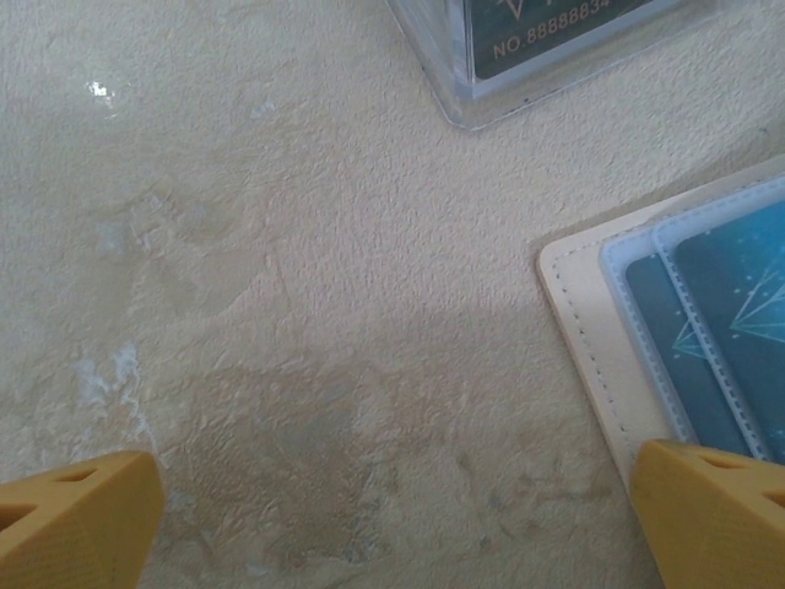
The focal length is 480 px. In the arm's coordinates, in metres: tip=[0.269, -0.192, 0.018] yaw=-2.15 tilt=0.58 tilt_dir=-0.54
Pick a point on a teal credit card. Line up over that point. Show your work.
Teal credit card: at (726, 322)
Going straight down, the gripper lands at: (392, 460)
Offset right in the image ~ 0.066 m
Offset up in the image ~ 0.029 m
Image right, in the arm's axes = (cos(yaw), sin(yaw)) = (cos(-2.15), sin(-2.15)) = (-0.547, -0.837)
Image up, in the arm's axes = (-sin(yaw), cos(yaw)) = (0.837, -0.547)
Move = offset right * image right + offset up * image up = 0.066 * (-0.547, -0.837) + 0.029 * (0.837, -0.547) = (-0.012, -0.071) m
New position = tip + move = (0.269, -0.192) + (-0.012, -0.071) = (0.257, -0.263) m
Length of the move = sqrt((-0.012)**2 + (-0.071)**2) = 0.072 m
Lined up already (within 0.02 m)? 0.072 >= 0.02, so no
